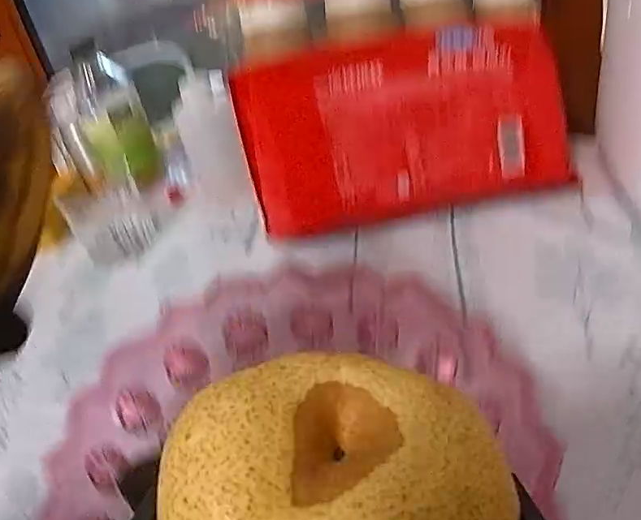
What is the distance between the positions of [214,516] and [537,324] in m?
0.32

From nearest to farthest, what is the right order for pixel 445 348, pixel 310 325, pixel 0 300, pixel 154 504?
1. pixel 154 504
2. pixel 0 300
3. pixel 445 348
4. pixel 310 325

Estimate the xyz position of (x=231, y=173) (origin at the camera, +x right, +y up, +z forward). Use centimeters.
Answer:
(-9.3, 9.3, 51.3)

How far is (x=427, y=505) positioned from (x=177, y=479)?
44 millimetres

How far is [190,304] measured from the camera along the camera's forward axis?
318mm

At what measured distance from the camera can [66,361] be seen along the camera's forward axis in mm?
394

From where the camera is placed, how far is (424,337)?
0.930 ft

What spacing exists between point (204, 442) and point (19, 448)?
36.0 cm

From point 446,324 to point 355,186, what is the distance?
16.7 cm

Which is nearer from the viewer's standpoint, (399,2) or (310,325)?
(310,325)

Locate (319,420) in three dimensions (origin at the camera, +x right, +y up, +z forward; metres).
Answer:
(0.000, -0.029, 0.086)

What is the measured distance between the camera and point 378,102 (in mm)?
379

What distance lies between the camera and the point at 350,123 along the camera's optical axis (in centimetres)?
38.4

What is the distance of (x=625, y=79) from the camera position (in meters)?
0.35

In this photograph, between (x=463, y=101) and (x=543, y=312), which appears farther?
(x=463, y=101)

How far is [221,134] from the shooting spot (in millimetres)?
487

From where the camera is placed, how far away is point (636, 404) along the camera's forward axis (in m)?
0.27

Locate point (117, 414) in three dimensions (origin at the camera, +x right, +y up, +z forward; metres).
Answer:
(-0.128, -0.092, 0.280)

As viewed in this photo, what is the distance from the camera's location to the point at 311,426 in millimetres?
84

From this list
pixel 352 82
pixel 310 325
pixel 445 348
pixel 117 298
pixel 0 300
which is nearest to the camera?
pixel 0 300

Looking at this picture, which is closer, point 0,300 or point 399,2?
point 0,300

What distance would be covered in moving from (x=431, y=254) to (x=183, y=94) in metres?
0.28

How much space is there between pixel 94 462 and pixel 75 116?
43.8cm
